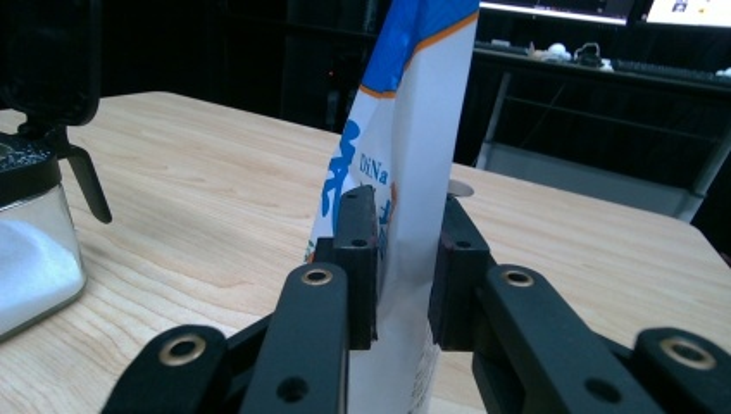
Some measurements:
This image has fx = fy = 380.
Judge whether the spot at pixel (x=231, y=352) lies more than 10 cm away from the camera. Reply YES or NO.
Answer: NO.
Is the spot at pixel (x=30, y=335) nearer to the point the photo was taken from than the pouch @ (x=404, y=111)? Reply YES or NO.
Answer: NO.
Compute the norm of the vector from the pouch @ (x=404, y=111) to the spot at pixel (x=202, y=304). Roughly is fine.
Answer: 18 cm.
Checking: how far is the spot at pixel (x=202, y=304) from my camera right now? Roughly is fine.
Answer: 21 cm.
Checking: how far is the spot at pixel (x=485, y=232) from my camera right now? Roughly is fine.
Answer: 33 cm.
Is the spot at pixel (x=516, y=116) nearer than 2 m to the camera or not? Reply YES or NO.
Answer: YES.
